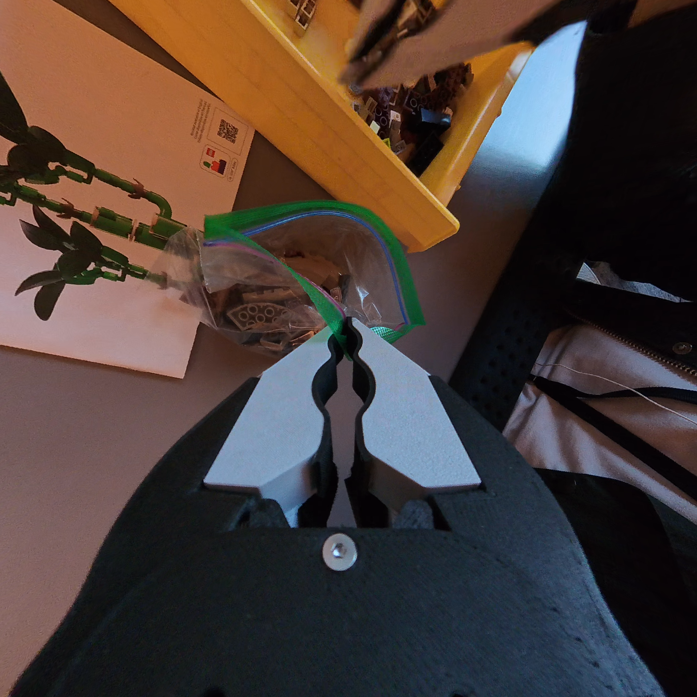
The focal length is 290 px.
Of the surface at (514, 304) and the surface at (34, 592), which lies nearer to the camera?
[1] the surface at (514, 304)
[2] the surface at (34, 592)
2
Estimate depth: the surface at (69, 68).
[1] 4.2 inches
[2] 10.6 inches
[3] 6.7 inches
3
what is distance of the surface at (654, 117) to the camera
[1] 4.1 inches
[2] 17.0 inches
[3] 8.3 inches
3
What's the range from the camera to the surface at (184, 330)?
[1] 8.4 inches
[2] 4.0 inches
1
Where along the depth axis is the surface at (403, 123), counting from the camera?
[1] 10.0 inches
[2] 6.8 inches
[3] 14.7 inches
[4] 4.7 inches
1
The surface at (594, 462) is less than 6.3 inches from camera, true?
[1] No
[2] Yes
1
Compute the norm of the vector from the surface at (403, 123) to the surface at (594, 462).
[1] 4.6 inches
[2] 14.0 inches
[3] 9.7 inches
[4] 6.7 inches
2
